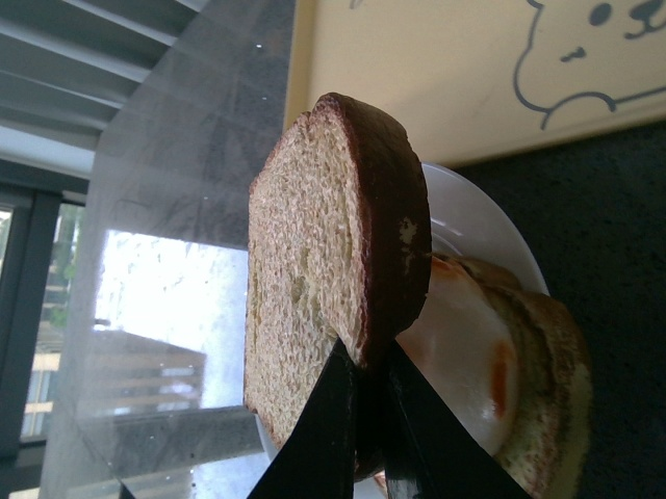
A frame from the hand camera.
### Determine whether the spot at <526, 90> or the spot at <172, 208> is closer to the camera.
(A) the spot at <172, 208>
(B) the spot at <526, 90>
B

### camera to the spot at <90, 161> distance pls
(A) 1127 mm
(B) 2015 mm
A

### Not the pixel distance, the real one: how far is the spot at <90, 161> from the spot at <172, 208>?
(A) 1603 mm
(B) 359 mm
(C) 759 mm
C

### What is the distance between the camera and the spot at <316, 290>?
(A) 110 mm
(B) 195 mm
A

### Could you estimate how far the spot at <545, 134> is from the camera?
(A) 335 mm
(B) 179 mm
B

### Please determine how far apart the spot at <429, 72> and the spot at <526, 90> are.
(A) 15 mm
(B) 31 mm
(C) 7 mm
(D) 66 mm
D

